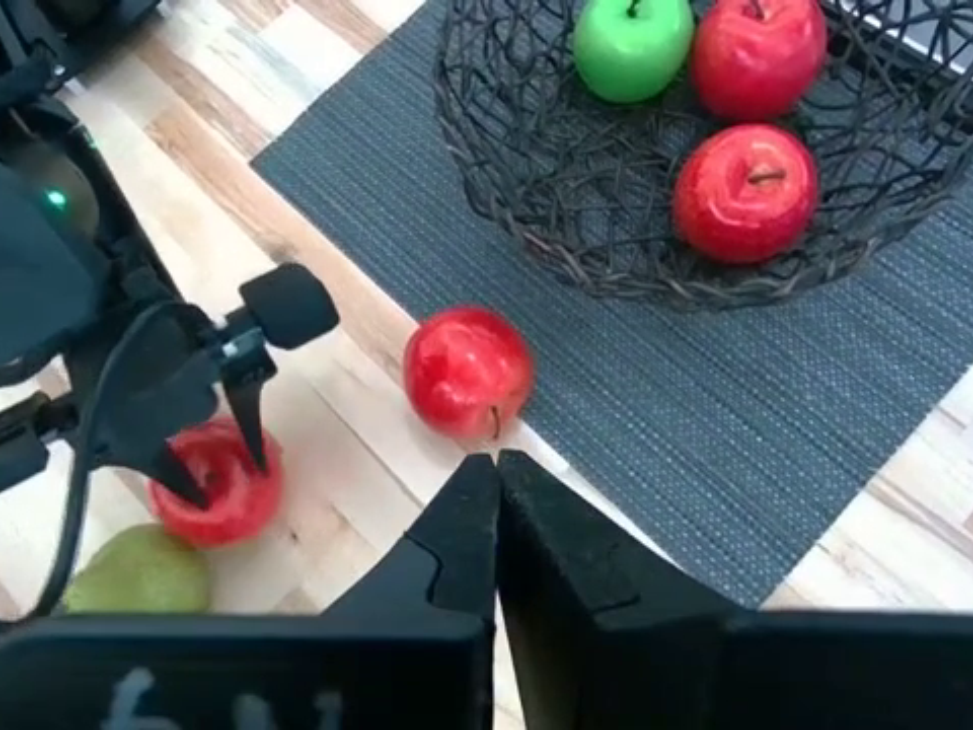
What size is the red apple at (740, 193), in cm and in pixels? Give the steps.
Real span ≈ 8.0 cm
Opposite edges: (676, 193), (817, 193)
Span in the image = 817 - 676 = 141 px
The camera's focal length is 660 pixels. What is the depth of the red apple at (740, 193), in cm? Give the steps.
Depth = focal length · real span / span in the image = 660 · 8.0 / 141 = 37.4 cm
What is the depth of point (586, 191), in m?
0.488
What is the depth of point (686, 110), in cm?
48.5
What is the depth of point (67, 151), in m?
0.274
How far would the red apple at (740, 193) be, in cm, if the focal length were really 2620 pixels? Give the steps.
Depth = focal length · real span / span in the image = 2620 · 8.0 / 141 = 148.7 cm
